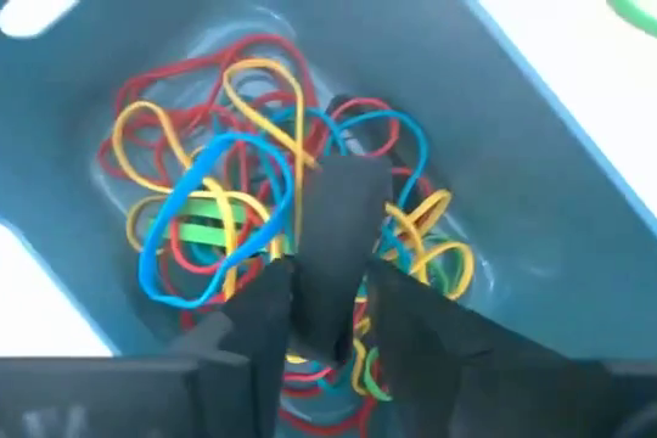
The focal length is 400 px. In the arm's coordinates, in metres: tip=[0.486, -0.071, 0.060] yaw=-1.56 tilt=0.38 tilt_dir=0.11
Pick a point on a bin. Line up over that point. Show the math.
Bin: pixel (5, 116)
Where the gripper would land: (322, 287)
Error right in the image ≈ -0.100 m
Error up in the image ≈ 0.052 m
Image right, in the arm's axes = (cos(yaw), sin(yaw)) = (cos(-1.56), sin(-1.56)) = (0.011, -1.000)
Image up, in the arm's axes = (-sin(yaw), cos(yaw)) = (1.000, 0.011)
Move = error right × image right + error up × image up = -0.100 × (0.011, -1.000) + 0.052 × (1.000, 0.011) = (0.051, 0.101) m
Goal = tip + move = (0.486, -0.071) + (0.051, 0.101) = (0.537, 0.030) m
Distance to move = √(0.051² + 0.101²) = 0.113 m
Lined up before moving (within 0.02 m)? 0.113 ≥ 0.02, so no
